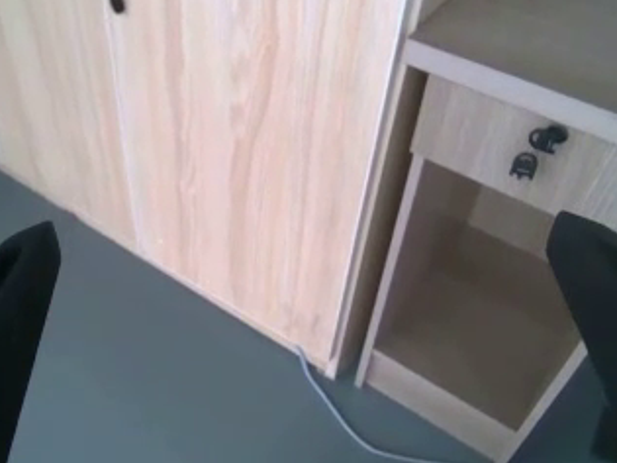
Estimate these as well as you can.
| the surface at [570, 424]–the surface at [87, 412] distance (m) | 0.820 |
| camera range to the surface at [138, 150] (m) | 1.009 |
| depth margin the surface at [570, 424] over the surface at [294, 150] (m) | 0.295 |
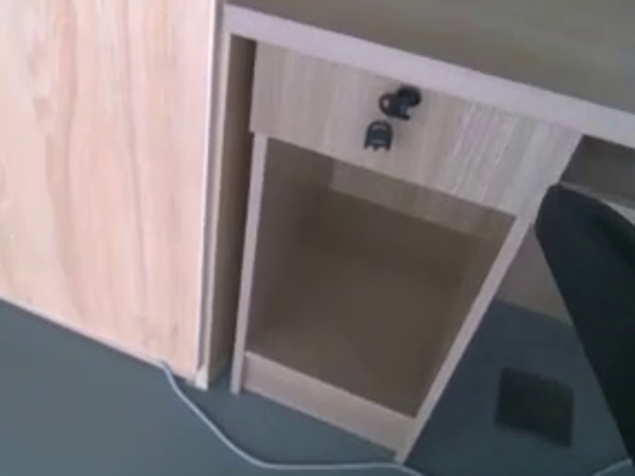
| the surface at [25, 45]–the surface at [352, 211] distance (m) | 0.629 |
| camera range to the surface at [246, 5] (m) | 0.625 |
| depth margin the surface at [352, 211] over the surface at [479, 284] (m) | 0.381 |
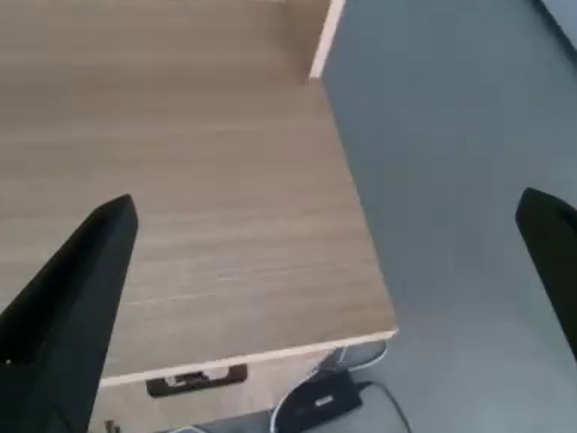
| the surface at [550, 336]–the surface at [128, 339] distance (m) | 1.403 |
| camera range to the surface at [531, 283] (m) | 1.520 |
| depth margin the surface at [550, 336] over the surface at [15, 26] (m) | 0.881 |
